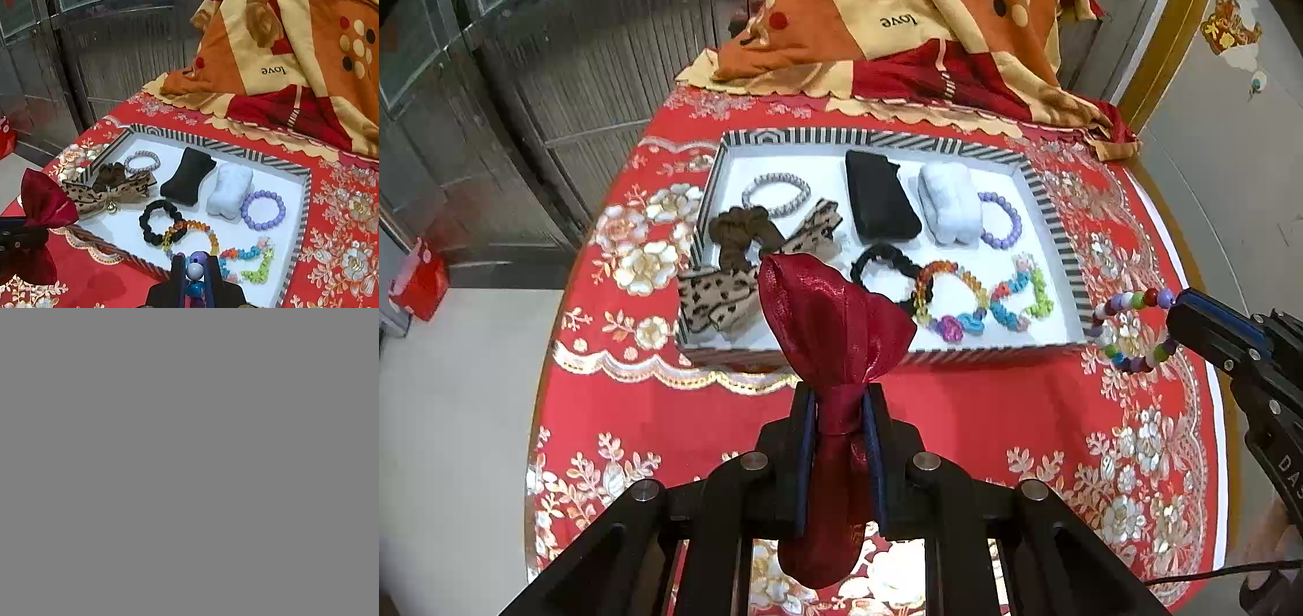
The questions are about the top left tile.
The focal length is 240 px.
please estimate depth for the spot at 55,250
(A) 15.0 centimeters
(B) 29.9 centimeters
(B) 29.9 centimeters
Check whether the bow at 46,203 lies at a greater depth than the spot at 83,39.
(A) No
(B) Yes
(A) No
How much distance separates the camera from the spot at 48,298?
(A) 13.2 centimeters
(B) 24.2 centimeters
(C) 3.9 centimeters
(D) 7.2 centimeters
(B) 24.2 centimeters
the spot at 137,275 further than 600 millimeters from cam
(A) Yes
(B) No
(B) No
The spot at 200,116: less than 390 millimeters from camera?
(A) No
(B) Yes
(A) No
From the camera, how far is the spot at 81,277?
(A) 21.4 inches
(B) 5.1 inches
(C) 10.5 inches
(C) 10.5 inches
